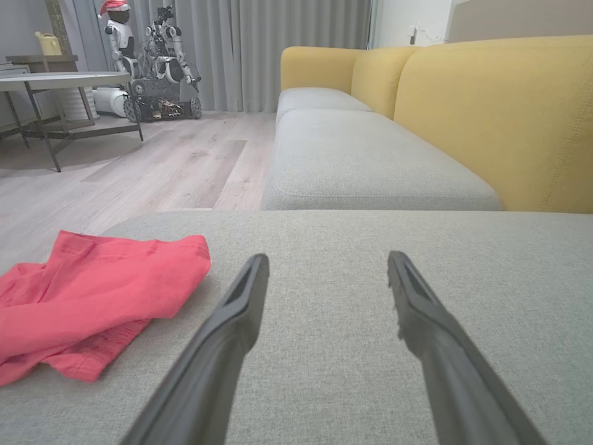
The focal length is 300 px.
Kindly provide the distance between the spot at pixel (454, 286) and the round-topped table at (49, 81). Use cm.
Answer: 210.5 centimeters
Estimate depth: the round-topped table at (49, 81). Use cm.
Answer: 163.2 centimeters
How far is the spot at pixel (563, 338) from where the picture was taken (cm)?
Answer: 23.8 centimeters
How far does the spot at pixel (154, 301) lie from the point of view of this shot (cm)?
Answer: 25.6 centimeters
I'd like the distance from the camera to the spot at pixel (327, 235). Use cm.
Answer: 40.6 centimeters
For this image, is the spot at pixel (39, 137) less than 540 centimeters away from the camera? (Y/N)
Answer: Y
